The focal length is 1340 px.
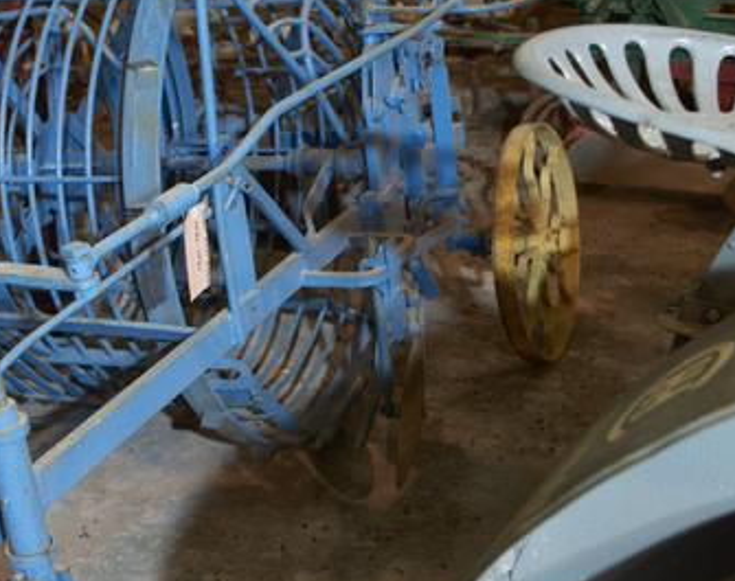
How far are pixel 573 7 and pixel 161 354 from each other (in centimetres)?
465

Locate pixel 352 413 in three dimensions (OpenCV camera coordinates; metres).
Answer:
(-0.05, 0.38, 4.13)

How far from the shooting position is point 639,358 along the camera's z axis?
15.4ft

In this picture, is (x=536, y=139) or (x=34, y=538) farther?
(x=536, y=139)

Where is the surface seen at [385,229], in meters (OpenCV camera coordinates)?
(0.05, -0.17, 3.84)

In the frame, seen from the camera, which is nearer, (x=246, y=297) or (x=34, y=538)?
(x=34, y=538)

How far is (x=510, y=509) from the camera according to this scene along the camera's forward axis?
374cm

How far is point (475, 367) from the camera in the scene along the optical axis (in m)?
4.66

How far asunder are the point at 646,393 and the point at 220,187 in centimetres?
175

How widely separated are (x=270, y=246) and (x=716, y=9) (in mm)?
2980

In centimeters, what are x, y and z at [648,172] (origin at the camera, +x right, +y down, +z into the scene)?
(132, -56, 647)

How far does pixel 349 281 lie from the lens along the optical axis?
352cm

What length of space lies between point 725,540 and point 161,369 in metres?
1.54

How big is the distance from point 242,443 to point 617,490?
8.65ft

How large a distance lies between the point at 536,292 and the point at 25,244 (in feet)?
5.42

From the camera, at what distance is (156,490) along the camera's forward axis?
3883mm

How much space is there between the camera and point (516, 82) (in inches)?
294

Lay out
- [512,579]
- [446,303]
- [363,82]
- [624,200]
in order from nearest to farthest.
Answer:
[512,579]
[363,82]
[446,303]
[624,200]

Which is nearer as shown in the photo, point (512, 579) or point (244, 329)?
point (512, 579)

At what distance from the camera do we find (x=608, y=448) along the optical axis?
54.8 inches

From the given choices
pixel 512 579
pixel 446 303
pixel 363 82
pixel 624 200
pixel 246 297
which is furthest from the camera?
pixel 624 200

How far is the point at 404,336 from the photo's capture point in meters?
3.79

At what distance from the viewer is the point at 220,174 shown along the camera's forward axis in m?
2.94
